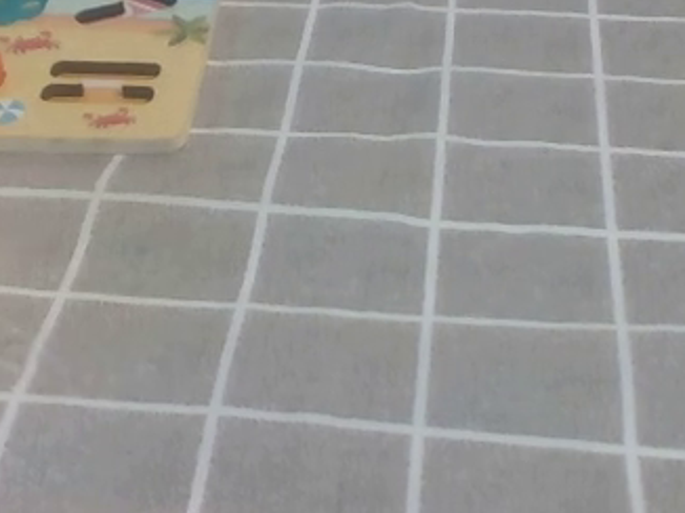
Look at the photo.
Prompt: What's the distance from my viewpoint to pixel x=1, y=505 in cm? Round it. Number only.
Response: 28

Prompt: How far is pixel x=106, y=114 from me, looking through this camera in cm? Round it. Number only.
Response: 38

Prompt: Between pixel x=513, y=404 and pixel x=3, y=152, what's closest to the camera?
Response: pixel x=513, y=404

Prompt: What is the direct line distance between pixel x=513, y=404 and pixel x=1, y=505 in cm? Round it. Number only.
Response: 12

Prompt: What's the distance to pixel x=585, y=30 from the camera position in cm? Round it. Number only.
Response: 42

